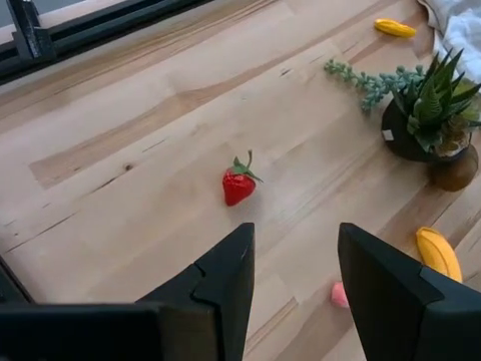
> Would the hand remain short of the red strawberry near x=238, y=186 following a 0.27 metres forward move along its axis?
No.
> For the next grasp on the red strawberry near x=238, y=186, shift left or shift right?
left
